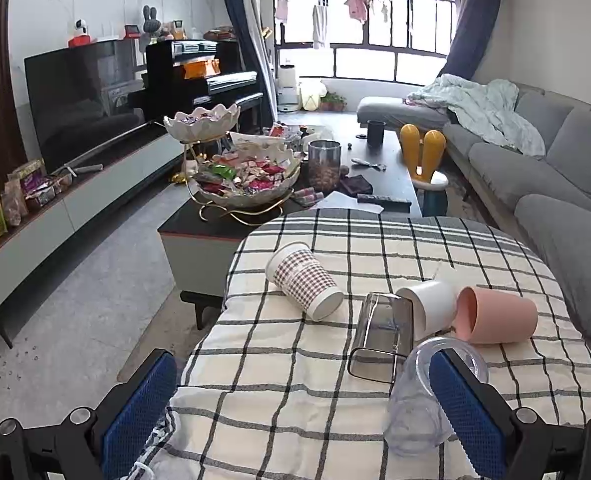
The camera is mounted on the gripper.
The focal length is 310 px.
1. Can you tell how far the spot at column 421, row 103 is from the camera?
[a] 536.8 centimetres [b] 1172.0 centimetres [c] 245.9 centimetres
c
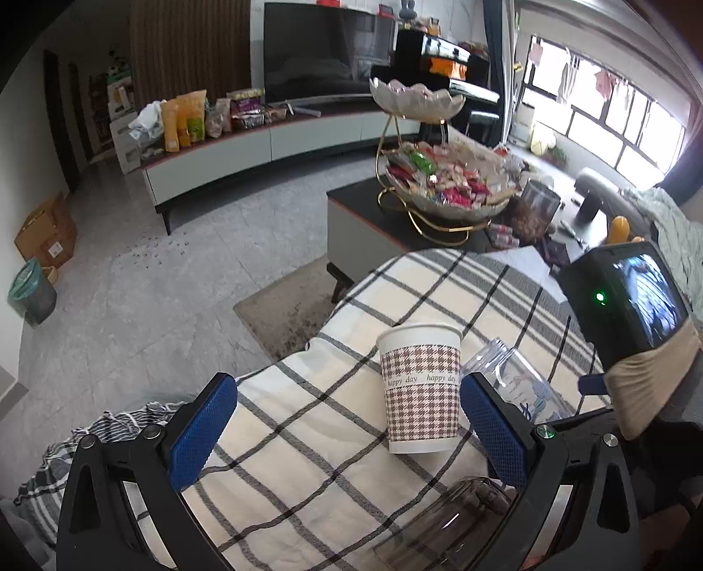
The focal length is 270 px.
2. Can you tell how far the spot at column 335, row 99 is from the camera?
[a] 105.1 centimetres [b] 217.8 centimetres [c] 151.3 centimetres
c
